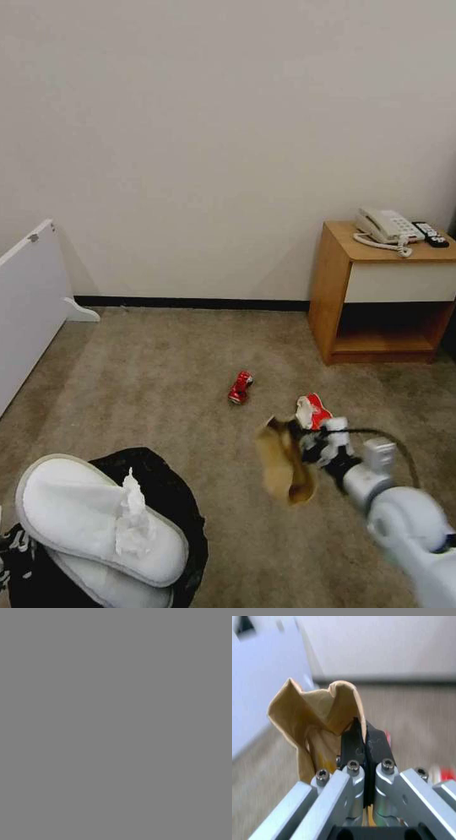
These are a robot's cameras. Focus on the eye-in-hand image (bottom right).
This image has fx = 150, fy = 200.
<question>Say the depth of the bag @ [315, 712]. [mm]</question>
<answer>Maybe 155 millimeters.</answer>
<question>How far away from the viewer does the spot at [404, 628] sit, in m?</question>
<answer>Approximately 0.829 meters.</answer>
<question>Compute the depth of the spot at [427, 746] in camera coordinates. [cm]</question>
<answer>I'd estimate 59.9 centimeters.</answer>
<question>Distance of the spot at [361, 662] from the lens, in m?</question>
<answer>Looks like 1.039 meters.</answer>
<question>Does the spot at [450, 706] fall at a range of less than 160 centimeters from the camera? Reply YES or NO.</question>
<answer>YES.</answer>
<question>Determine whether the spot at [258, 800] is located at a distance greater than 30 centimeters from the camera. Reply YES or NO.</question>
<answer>YES.</answer>
